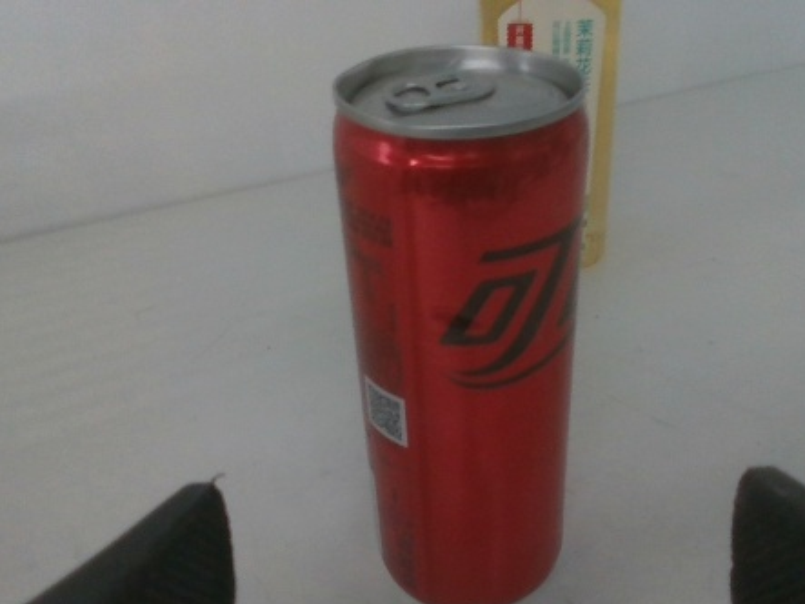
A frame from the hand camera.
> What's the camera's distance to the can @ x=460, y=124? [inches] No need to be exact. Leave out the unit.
6
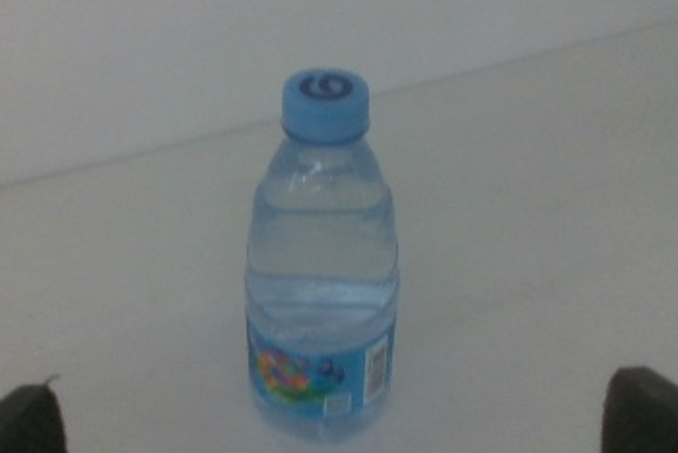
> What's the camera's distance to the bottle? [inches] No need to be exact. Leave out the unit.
13
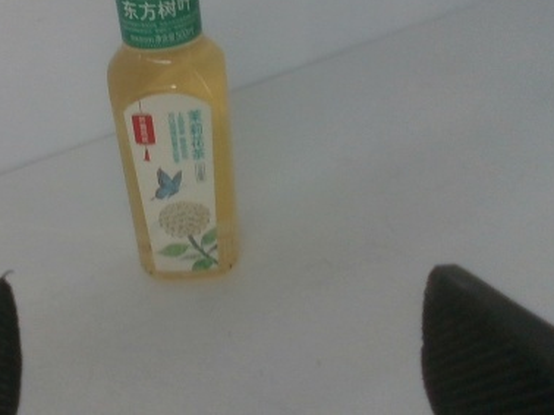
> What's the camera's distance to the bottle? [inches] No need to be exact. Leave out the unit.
12
